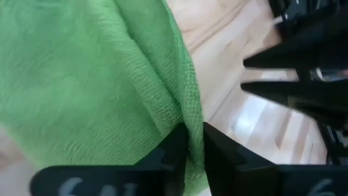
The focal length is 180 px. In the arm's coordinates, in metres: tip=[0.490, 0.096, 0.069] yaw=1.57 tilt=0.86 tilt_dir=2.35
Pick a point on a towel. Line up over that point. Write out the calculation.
Towel: at (109, 81)
Spot straight below the gripper: (162, 131)
Error right in the image ≈ -0.039 m
Error up in the image ≈ 0.035 m
Image right, in the arm's axes = (cos(yaw), sin(yaw)) = (cos(1.57), sin(1.57)) = (0.001, 1.000)
Image up, in the arm's axes = (-sin(yaw), cos(yaw)) = (-1.000, 0.001)
Move = error right × image right + error up × image up = -0.039 × (0.001, 1.000) + 0.035 × (-1.000, 0.001) = (-0.035, -0.039) m
Goal = tip + move = (0.490, 0.096) + (-0.035, -0.039) = (0.455, 0.057) m
Distance to move = √((-0.035)² + (-0.039)²) = 0.052 m
Lined up before the move (within 0.02 m)? 0.052 ≥ 0.02, so no
